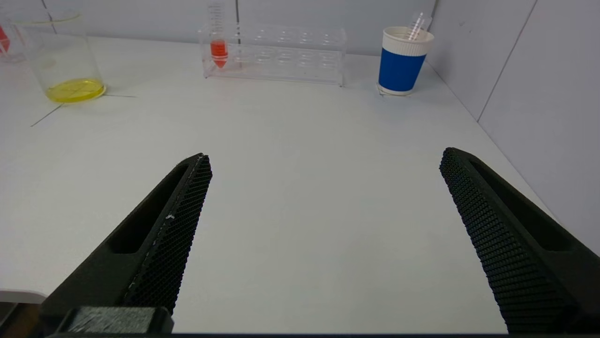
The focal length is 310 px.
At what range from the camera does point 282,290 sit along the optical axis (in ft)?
0.749

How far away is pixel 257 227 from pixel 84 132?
26.8cm

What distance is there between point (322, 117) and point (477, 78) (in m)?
0.247

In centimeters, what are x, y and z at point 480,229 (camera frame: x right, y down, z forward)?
(5.6, 1.8, 9.6)

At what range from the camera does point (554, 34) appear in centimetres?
32.0

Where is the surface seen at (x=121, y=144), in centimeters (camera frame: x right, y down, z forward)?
(-21.4, -3.3, 35.9)

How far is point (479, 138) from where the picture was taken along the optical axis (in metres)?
0.419

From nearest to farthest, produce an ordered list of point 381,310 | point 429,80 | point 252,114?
point 381,310, point 252,114, point 429,80

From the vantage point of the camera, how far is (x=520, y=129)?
1.193 ft

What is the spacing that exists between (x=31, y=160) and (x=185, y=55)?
350mm

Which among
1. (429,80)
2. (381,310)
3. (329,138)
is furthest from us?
(429,80)

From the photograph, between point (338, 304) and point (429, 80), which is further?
point (429, 80)

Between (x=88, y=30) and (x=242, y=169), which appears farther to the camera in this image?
(x=88, y=30)

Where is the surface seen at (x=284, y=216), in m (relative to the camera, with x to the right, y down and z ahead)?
(-0.017, 0.041, 0.286)

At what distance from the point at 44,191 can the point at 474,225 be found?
1.187 feet

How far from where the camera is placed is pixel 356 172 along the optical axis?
0.344m

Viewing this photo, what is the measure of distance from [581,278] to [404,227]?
0.725ft

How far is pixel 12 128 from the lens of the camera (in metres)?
0.372

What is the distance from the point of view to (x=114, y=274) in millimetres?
71

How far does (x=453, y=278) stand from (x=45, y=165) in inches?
16.27

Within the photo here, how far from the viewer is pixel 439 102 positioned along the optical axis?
0.495 m

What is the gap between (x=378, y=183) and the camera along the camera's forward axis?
0.331 meters

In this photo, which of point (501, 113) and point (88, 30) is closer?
point (501, 113)
